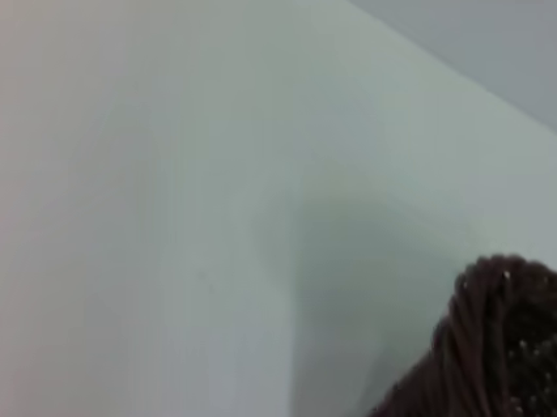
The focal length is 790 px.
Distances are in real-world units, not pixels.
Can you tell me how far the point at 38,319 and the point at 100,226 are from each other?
0.04 meters

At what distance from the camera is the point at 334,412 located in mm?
304

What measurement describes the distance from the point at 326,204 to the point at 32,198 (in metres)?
0.14

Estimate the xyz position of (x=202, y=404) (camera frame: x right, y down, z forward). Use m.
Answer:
(-0.026, 0.067, 0.272)

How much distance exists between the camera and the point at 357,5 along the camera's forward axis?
45.2cm

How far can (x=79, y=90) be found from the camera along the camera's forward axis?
30.7 cm

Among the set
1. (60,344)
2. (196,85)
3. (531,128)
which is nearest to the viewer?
(60,344)

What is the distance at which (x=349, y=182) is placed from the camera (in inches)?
14.81

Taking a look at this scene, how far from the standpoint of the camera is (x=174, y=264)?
11.57 inches

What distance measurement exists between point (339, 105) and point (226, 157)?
0.09m

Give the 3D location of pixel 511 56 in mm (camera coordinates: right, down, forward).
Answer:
(137, -89, 471)

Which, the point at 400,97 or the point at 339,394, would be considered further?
the point at 400,97

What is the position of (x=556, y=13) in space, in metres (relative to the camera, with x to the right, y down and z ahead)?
(0.152, -0.107, 0.441)

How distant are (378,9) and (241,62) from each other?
11.7cm

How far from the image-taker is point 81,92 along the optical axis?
0.31 meters

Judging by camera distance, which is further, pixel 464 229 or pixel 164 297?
pixel 464 229

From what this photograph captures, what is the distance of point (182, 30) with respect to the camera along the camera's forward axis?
35.9cm

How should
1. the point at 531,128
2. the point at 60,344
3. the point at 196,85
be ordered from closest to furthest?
the point at 60,344
the point at 196,85
the point at 531,128

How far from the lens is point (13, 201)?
26.8 centimetres

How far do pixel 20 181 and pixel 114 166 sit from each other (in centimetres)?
3.8

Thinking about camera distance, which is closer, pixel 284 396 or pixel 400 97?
pixel 284 396

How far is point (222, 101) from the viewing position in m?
0.35

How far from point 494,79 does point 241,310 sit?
0.866 ft
